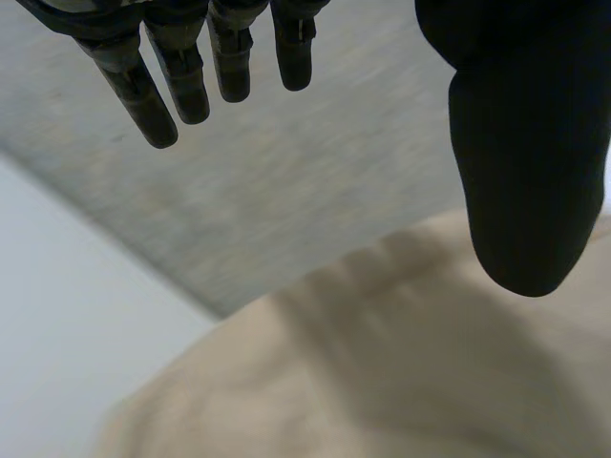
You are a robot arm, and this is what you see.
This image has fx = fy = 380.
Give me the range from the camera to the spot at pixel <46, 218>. 518 millimeters
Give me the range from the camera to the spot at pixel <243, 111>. 538 millimeters
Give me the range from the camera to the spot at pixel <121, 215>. 553 millimeters
